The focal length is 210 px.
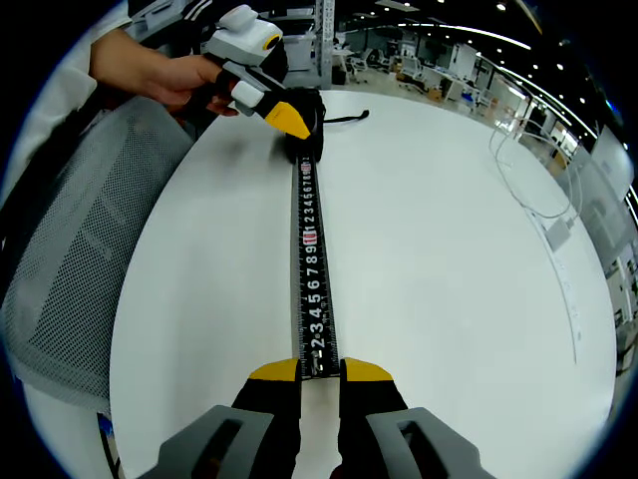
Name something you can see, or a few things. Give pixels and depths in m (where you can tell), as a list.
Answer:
- blade [312, 285]: 0.141 m
- grey mesh chair [65, 239]
- case [308, 118]: 0.210 m

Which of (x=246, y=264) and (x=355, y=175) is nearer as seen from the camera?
(x=246, y=264)

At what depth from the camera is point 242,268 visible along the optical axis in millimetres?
167

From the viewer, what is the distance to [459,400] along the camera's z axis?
4.36 inches

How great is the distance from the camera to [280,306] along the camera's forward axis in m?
0.152

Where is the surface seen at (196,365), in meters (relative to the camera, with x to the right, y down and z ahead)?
(-0.094, 0.085, 0.123)

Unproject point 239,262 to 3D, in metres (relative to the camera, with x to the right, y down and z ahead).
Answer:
(-0.070, 0.008, 0.170)

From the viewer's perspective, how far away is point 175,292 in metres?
0.152

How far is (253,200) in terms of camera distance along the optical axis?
0.694 feet

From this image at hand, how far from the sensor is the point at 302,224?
177 millimetres

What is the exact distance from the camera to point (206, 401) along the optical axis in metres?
0.109

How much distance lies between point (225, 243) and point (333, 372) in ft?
0.468

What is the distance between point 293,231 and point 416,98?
403.9 cm

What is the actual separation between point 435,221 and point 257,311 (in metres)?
0.194

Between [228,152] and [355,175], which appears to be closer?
[355,175]

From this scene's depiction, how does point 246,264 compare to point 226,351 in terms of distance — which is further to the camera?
point 246,264

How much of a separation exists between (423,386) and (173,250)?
251 millimetres

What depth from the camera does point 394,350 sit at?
136 mm
